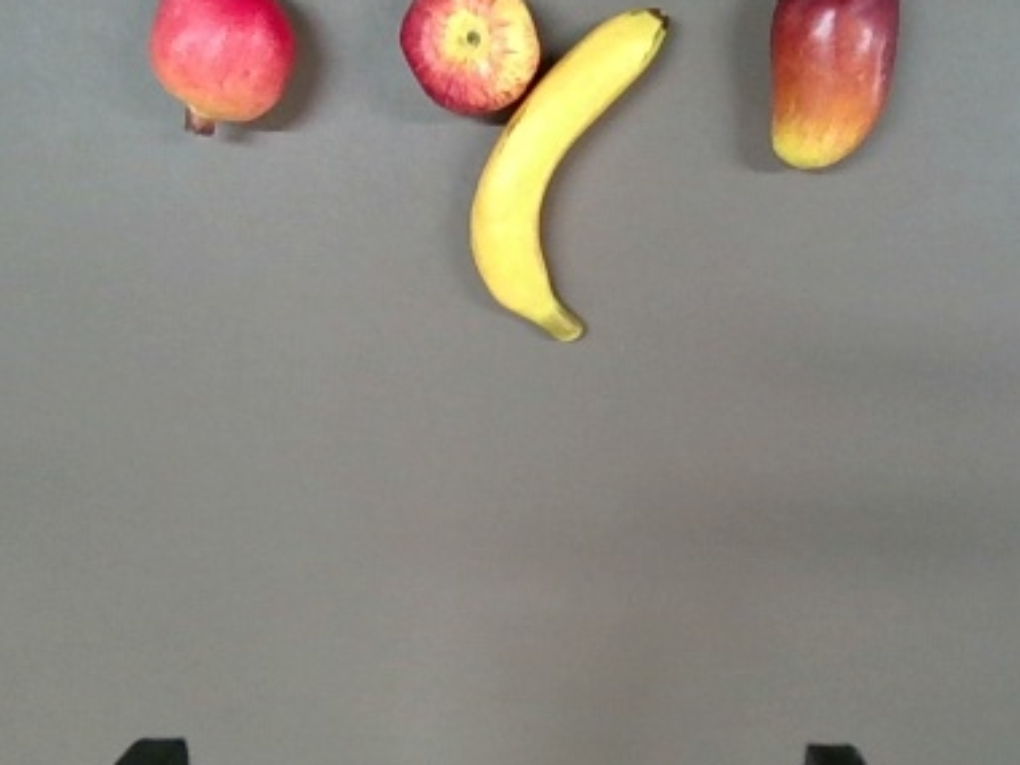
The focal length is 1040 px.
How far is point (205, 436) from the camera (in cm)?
65.4
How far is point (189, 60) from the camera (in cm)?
54.0
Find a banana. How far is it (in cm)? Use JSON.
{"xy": [581, 87], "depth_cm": 56.7}
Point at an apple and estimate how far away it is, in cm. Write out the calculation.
Location: (473, 44)
Endpoints: (401, 44), (538, 44)
Size in the image = 538 - 401 = 137 px
Physical size ≈ 7.2 cm
Depth = focal length * physical size / size in the image = 1040 * 7.2 / 137 = 54.7 cm
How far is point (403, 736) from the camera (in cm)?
69.3
